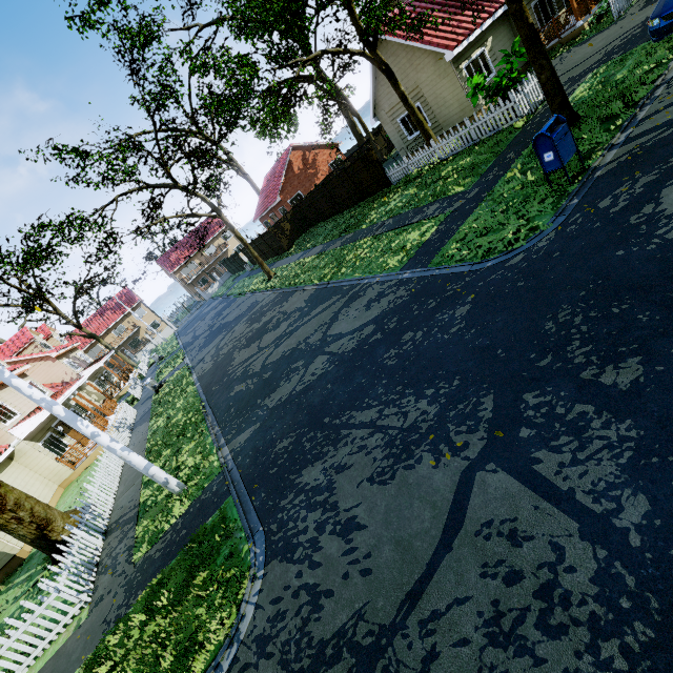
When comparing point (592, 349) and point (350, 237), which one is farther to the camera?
point (350, 237)

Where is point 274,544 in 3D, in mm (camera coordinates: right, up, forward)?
(-967, -3264, 5289)

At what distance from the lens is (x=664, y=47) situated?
939cm

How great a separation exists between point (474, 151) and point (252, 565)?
15.0 m

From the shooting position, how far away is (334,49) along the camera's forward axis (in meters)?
14.3

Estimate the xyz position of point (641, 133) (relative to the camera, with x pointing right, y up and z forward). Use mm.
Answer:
(6372, 4245, 7020)

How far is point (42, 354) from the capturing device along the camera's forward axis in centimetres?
2817

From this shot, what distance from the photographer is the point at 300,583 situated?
4.48 m

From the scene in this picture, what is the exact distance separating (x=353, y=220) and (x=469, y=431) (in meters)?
17.3

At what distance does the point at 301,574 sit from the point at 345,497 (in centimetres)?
112

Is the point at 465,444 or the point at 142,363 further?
the point at 142,363

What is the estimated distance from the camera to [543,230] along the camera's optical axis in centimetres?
673

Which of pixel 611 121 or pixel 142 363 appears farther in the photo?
pixel 142 363

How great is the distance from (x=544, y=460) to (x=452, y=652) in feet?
6.56

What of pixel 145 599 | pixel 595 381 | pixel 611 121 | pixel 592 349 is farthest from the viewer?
pixel 611 121

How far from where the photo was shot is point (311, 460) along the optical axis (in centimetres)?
623

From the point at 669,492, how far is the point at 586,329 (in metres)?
2.22

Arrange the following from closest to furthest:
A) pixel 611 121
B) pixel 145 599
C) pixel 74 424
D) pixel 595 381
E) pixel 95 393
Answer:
pixel 595 381
pixel 145 599
pixel 74 424
pixel 611 121
pixel 95 393

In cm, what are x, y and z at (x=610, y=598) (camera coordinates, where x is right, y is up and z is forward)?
(210, -201, 258)

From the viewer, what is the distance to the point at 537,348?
473 centimetres

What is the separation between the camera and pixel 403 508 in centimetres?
429

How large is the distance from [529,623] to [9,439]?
22.2 metres

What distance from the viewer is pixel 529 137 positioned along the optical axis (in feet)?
36.0
